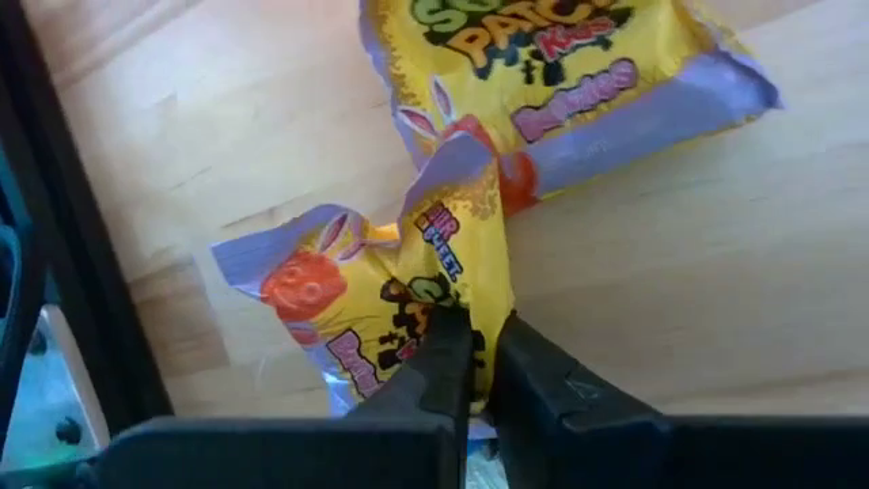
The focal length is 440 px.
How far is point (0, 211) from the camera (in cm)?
14.1
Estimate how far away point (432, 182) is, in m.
0.090
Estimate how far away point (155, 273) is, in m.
0.150
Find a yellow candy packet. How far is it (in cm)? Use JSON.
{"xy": [580, 82], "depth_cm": 8.3}
